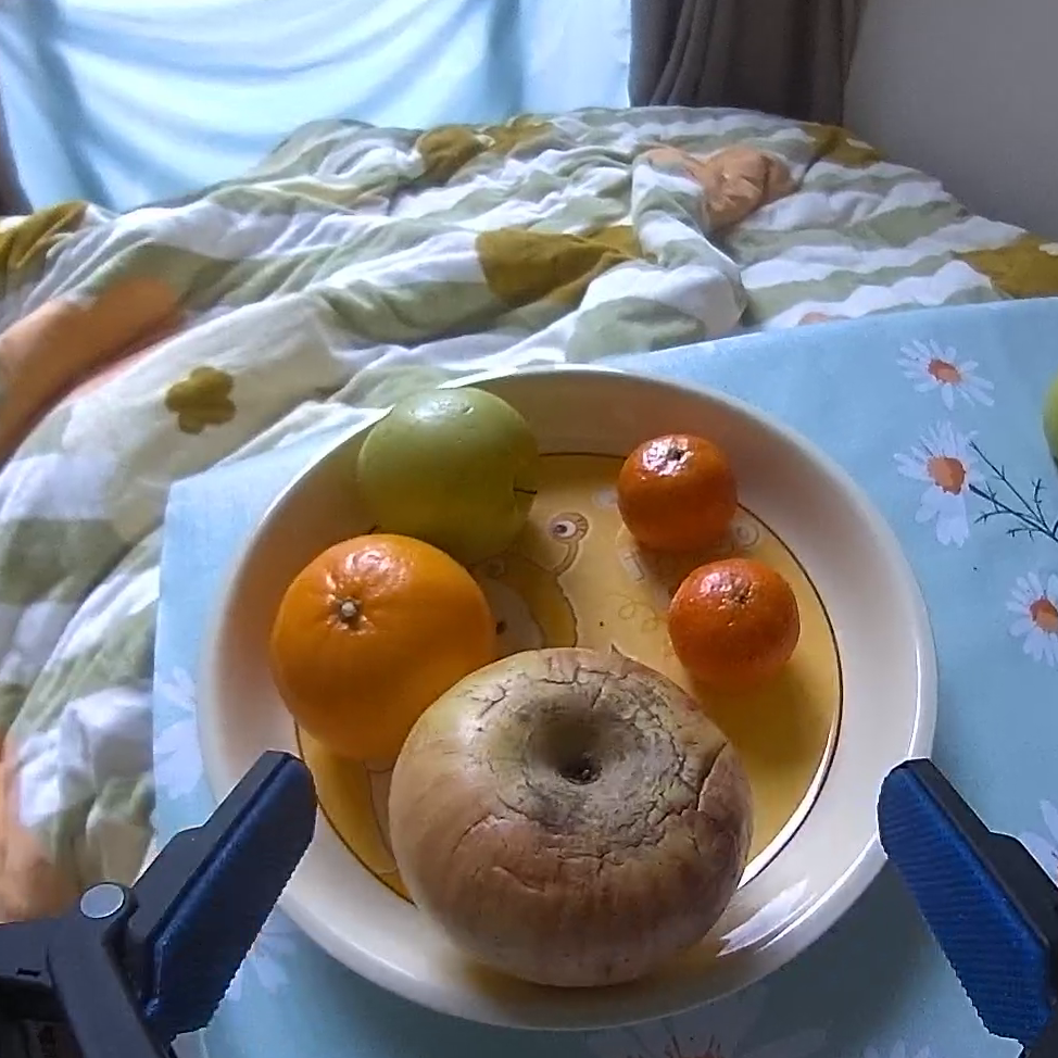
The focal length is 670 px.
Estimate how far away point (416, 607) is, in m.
0.15
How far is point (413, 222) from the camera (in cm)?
65.2
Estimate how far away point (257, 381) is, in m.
0.53
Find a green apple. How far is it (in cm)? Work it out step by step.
Location: (451, 460)
Edge pixels: (368, 433), (531, 501)
Size in pixels = sqrt((531 - 368)^2 + (501 - 433)^2) = 177 px
Real size: about 5.2 cm
Distance from the camera = focal length * real size / size in pixels = 670 * 5.2 / 177 = 19.7 cm
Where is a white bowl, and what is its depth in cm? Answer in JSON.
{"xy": [825, 856], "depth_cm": 14.1}
